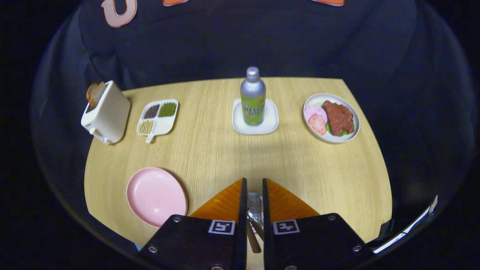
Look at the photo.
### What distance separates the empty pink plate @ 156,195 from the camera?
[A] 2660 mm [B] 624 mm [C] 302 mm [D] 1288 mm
C

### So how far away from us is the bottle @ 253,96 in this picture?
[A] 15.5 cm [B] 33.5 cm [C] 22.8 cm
B

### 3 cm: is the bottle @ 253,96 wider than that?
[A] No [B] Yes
B

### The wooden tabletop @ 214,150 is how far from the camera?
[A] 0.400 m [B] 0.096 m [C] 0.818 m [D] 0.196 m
A

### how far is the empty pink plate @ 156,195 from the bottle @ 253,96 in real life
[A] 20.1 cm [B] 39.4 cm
B

